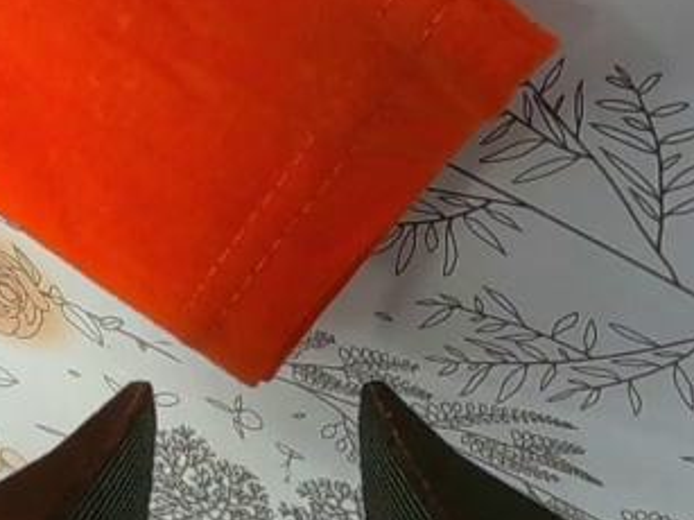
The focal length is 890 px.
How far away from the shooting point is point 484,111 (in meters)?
0.12

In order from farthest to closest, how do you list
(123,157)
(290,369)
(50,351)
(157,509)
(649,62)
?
(157,509), (50,351), (290,369), (123,157), (649,62)

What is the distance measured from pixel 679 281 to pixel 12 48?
11.0 centimetres

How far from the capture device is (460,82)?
0.392ft

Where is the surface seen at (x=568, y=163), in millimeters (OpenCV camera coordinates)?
(31, -13, 129)

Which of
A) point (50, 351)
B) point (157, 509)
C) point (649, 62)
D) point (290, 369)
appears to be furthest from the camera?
point (157, 509)

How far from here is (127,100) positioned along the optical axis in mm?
141

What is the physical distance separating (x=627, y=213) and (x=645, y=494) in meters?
0.06

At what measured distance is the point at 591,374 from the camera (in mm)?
149

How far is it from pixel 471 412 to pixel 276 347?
0.04 meters

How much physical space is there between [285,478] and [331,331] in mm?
46

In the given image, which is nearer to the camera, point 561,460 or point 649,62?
point 649,62

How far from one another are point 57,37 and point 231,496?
112 mm

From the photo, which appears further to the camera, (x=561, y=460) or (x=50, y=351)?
(x=50, y=351)

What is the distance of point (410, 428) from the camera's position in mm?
119

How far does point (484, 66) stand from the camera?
0.12 metres

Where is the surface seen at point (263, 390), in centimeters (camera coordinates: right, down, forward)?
(-1.7, 2.6, 17.8)

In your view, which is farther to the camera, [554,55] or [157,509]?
[157,509]

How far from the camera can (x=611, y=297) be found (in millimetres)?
139

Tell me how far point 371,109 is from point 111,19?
4.2 cm

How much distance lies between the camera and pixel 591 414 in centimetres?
15.4

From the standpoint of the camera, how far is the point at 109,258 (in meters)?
0.16

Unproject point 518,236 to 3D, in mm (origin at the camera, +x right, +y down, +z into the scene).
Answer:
(26, -4, 139)
